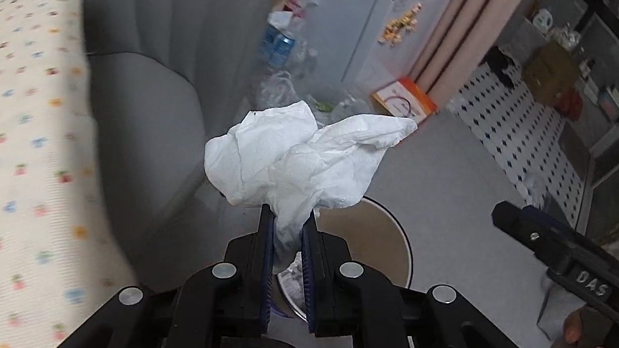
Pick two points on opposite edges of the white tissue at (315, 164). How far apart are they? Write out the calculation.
Actual size ≈ 5.7 cm
Edges: (266, 110), (352, 205)
Size in pixels = √((352 - 266)² + (205 - 110)²) = 128 px
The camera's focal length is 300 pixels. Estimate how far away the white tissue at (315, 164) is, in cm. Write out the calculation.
Distance = focal length × actual size / size in pixels = 300 × 5.7 / 128 = 13.4 cm
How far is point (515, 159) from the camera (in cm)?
129.4
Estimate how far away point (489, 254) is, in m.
0.945
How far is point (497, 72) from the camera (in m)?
1.792
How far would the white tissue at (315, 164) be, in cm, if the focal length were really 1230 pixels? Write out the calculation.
Distance = focal length × actual size / size in pixels = 1230 × 5.7 / 128 = 54.8 cm
